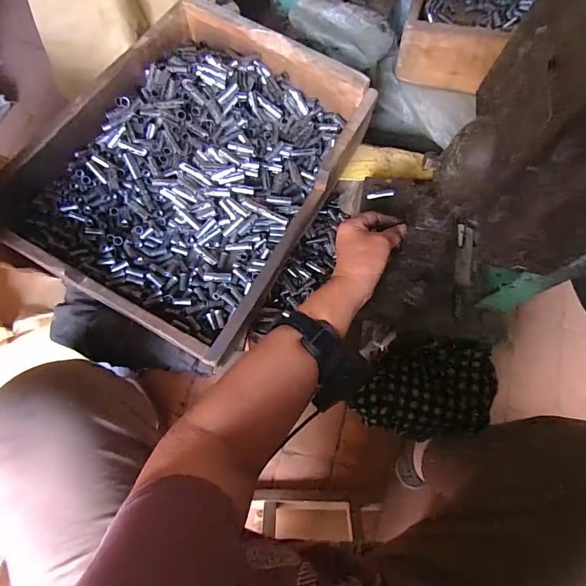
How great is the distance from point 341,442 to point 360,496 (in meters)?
0.103

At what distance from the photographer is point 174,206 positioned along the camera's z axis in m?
0.529

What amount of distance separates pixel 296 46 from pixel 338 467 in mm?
773

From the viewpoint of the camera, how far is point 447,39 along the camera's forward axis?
539 mm

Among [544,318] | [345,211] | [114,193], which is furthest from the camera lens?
[544,318]

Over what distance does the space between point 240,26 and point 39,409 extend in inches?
21.41

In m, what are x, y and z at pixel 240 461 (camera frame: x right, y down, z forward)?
(-0.041, 0.133, 0.300)

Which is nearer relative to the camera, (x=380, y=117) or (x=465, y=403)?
(x=465, y=403)

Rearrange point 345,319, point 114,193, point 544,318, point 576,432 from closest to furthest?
point 345,319 → point 576,432 → point 114,193 → point 544,318

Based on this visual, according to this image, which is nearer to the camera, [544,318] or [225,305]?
[225,305]

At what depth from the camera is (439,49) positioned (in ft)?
1.821

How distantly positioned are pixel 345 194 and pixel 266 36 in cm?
26.2

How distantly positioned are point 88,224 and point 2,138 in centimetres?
78.0

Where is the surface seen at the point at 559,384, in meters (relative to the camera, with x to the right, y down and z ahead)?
(0.631, 0.215, 0.878)

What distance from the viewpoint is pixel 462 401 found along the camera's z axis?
19.48 inches

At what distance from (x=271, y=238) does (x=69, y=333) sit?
0.998 ft

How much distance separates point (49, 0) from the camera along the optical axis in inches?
24.88

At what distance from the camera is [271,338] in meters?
0.361

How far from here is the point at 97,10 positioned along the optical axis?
65.2 cm

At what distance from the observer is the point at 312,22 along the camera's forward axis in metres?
0.587

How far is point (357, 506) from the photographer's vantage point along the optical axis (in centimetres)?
75.6

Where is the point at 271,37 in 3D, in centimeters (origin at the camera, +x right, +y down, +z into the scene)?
(-3.0, -36.7, 51.1)
